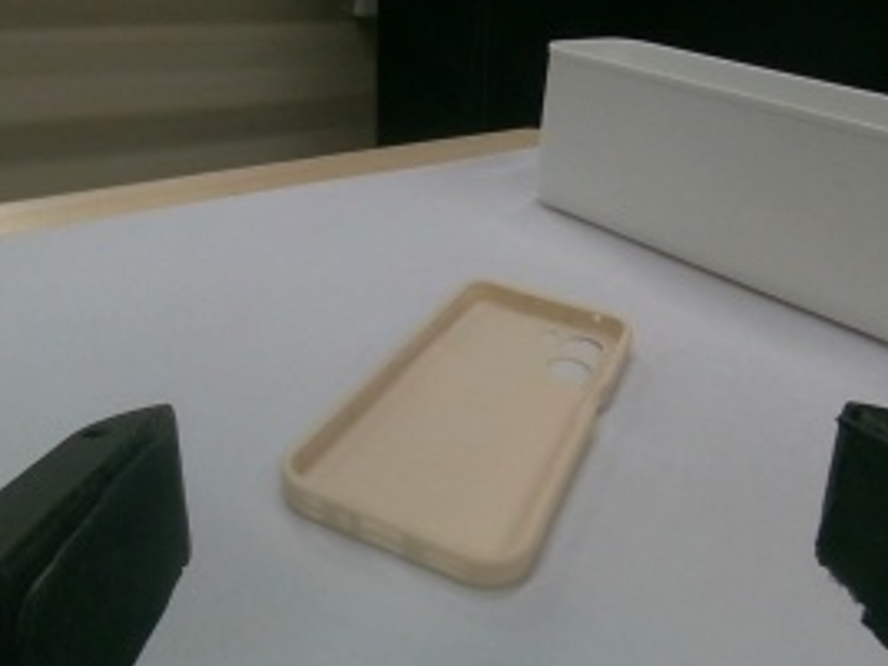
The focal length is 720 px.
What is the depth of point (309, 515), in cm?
21.5
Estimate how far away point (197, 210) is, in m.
0.397
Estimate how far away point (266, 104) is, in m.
1.631
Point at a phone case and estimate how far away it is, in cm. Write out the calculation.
Location: (435, 465)
Edges: (371, 376), (570, 468)
Span in the image = √((570 - 371)² + (468 - 376)²) = 219 px
Physical span ≈ 8.0 cm
Distance = focal length × physical span / span in the image = 720 × 8.0 / 219 = 26.3 cm
